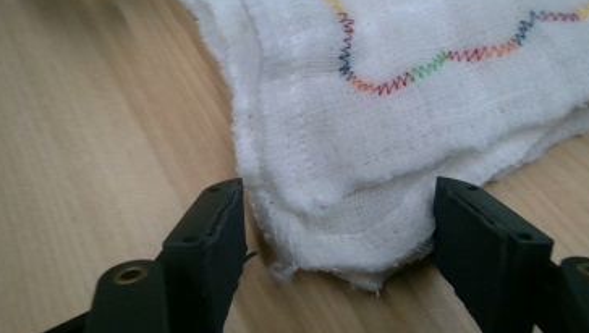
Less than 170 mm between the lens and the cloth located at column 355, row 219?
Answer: Yes
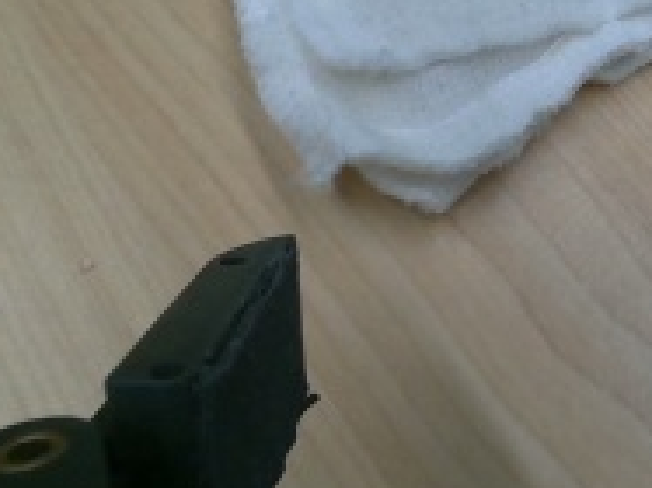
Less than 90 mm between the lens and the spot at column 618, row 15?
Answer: No
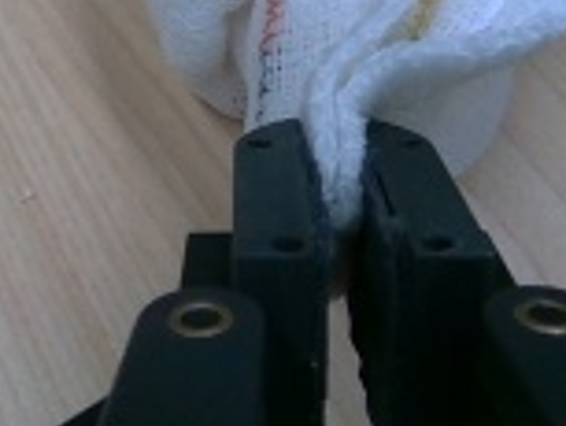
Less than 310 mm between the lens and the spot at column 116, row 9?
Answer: Yes
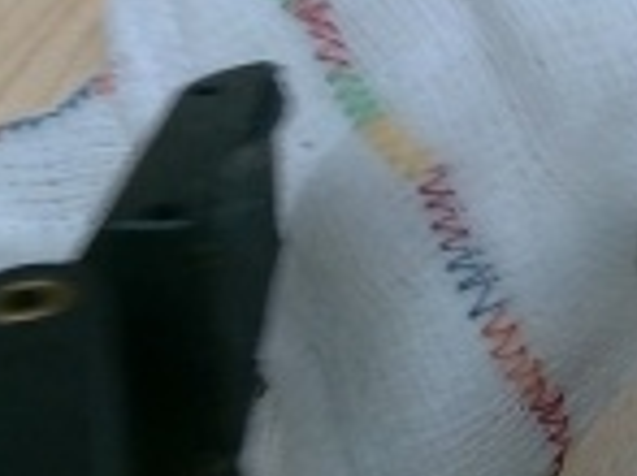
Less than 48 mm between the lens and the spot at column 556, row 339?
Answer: No
